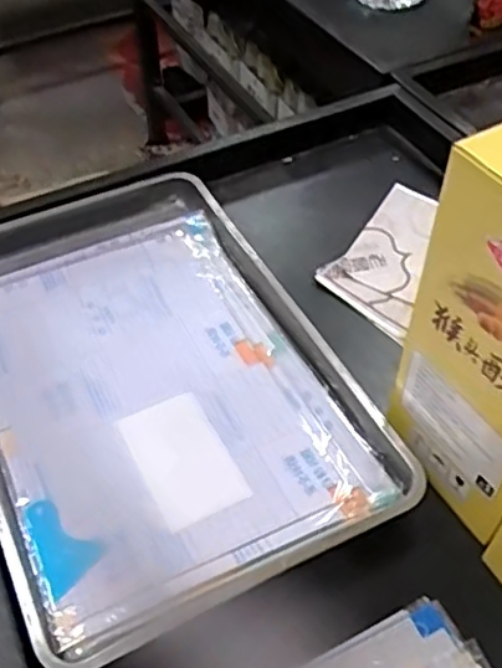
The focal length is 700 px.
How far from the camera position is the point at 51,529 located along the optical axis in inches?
25.89

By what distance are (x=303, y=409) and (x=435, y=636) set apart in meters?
0.255

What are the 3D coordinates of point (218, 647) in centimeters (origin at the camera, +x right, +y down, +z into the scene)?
(-3.0, 28.4, 61.5)

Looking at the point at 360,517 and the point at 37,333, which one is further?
the point at 37,333

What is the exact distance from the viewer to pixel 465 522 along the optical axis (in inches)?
26.16

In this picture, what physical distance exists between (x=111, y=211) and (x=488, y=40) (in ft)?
2.194

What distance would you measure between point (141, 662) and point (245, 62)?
1388mm

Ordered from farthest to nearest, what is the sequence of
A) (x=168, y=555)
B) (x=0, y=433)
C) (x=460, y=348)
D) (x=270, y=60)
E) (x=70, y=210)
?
1. (x=270, y=60)
2. (x=70, y=210)
3. (x=0, y=433)
4. (x=168, y=555)
5. (x=460, y=348)

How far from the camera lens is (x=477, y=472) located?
63.6cm

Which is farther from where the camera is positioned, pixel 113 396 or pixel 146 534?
pixel 113 396

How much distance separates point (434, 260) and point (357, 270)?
0.340m

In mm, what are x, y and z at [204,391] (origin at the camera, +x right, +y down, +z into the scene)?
(-52, 64, 757)

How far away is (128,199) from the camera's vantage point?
3.171ft

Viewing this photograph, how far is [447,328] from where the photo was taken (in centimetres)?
58.5

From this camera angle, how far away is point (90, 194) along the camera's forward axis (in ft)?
3.108

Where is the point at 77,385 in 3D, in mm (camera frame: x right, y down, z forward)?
(-192, 58, 759)

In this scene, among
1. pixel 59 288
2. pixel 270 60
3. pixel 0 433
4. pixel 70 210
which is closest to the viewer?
pixel 0 433

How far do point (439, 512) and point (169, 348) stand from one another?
33.7cm

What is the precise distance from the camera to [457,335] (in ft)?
1.894

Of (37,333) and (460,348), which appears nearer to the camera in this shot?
(460,348)

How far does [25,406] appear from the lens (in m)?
0.738

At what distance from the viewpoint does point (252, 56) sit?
5.277ft

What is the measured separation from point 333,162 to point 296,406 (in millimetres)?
447
